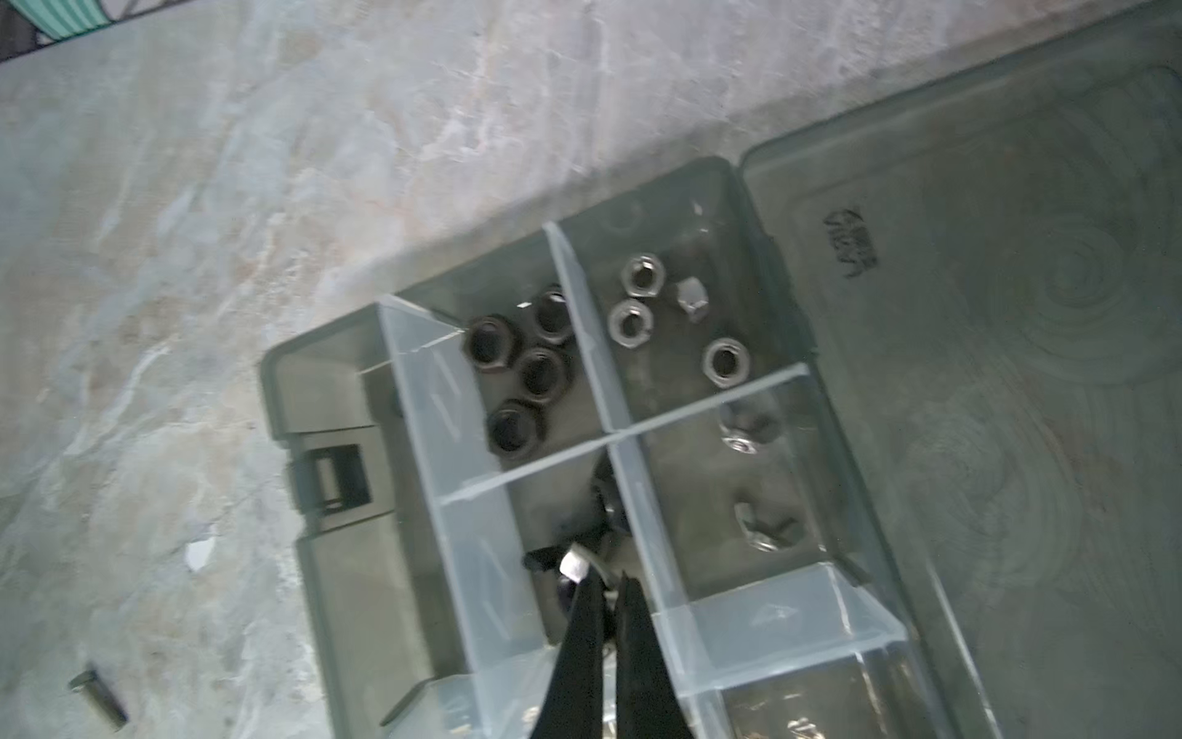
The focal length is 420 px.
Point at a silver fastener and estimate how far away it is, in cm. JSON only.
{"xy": [630, 319], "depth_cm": 18.8}
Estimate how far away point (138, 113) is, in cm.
25.1
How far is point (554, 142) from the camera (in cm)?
20.9
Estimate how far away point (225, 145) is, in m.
0.240
